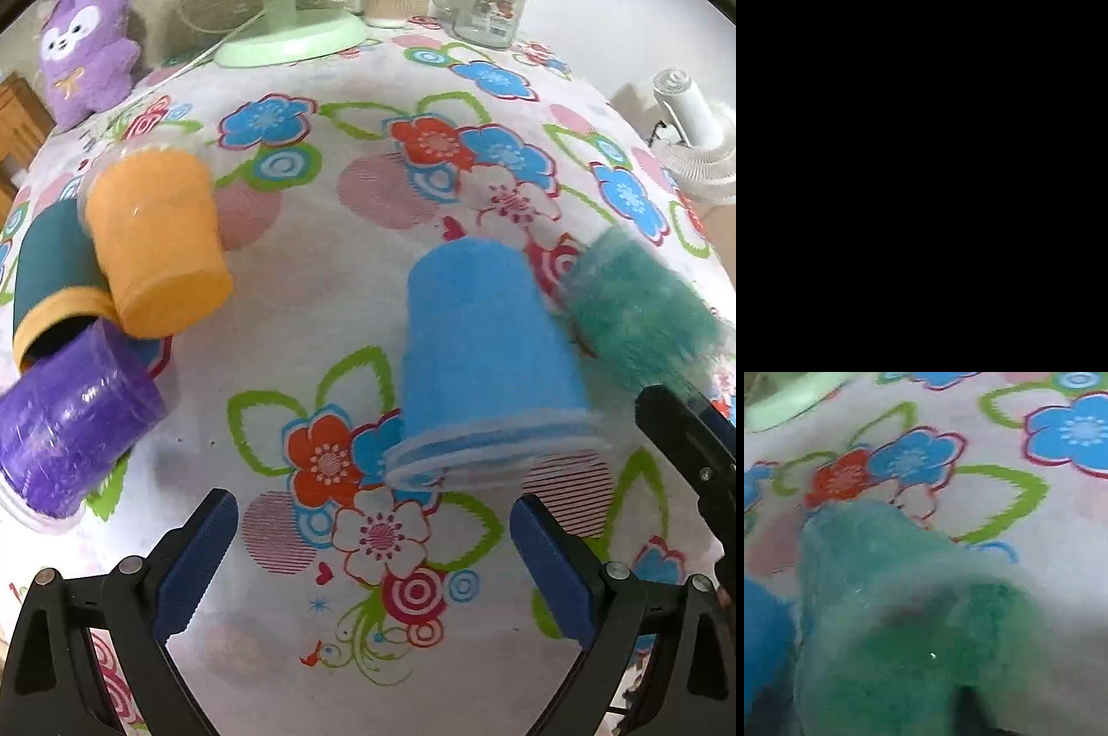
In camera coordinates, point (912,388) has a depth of 34.3 centimeters.
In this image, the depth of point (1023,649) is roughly 14.9 centimeters.
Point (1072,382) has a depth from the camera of 25.6 centimeters.
